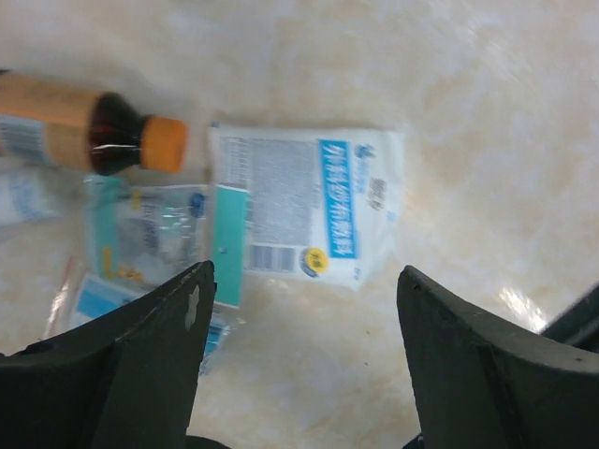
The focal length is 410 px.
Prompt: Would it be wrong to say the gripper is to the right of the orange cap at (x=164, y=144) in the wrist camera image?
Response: no

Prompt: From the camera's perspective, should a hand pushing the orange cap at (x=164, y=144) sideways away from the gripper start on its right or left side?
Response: right

